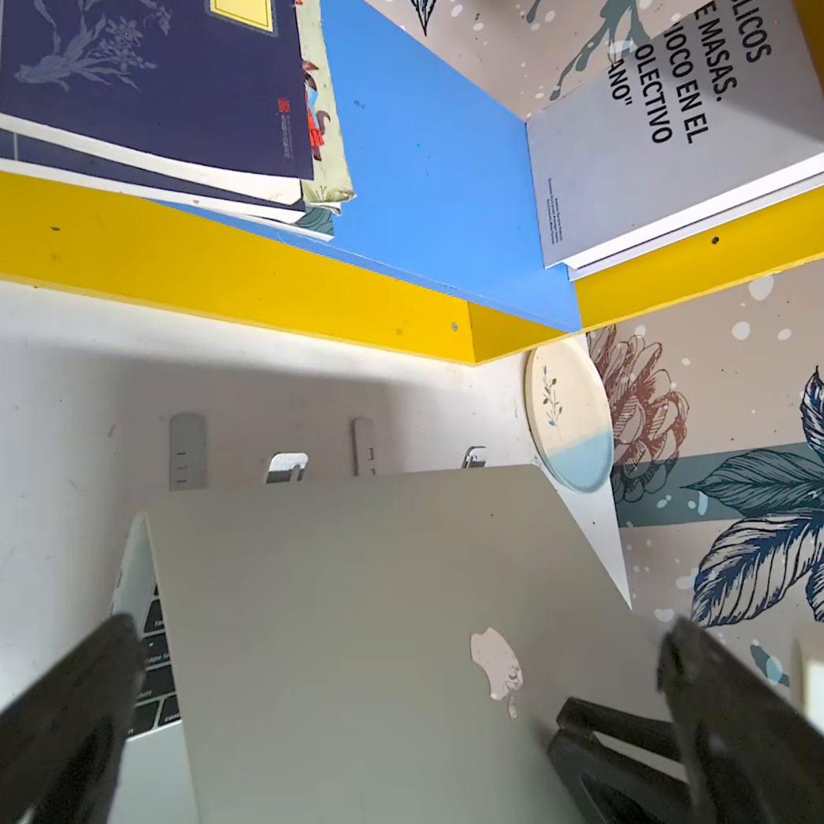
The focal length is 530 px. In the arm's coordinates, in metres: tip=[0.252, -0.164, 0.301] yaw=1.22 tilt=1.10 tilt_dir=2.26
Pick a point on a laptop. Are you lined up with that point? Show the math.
Laptop: at (393, 618)
Where the gripper would land if it went straight down: (24, 605)
Gap right in the image ≈ 0.112 m
Gap up in the image ≈ -0.004 m
Image right, in the arm's axes = (cos(yaw), sin(yaw)) = (cos(1.22), sin(1.22)) = (0.344, 0.939)
Image up, in the arm's axes = (-sin(yaw), cos(yaw)) = (-0.939, 0.344)
Move = gap right * image right + gap up * image up = 0.112 * (0.344, 0.939) + (-0.004) * (-0.939, 0.344) = (0.042, 0.104) m
Target = tip + move = (0.252, -0.164) + (0.042, 0.104) = (0.294, -0.060) m
Distance to move = sqrt(0.042^2 + 0.104^2) = 0.112 m
Lined up (within 0.02 m)? 0.112 >= 0.02, so no
